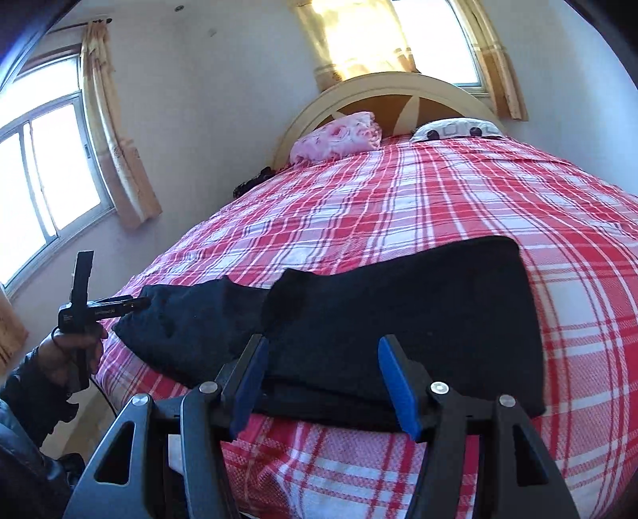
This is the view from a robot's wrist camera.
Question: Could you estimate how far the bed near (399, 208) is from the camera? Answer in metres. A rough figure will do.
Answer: 0.41 metres

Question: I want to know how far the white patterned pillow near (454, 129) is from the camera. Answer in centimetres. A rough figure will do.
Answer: 107 centimetres

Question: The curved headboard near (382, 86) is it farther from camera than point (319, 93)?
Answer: no

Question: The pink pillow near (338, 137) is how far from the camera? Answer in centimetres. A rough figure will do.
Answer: 124 centimetres

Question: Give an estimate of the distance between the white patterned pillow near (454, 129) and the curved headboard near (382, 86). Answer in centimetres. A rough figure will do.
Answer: 65 centimetres

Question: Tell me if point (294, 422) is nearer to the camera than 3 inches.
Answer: no

